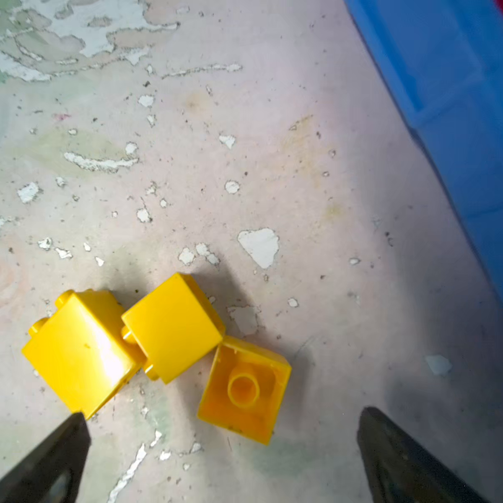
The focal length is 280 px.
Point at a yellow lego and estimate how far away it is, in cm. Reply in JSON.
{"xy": [242, 399], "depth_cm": 11.9}
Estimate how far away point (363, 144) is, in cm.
14.7
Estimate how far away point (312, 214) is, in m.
0.14
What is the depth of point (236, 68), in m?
0.15
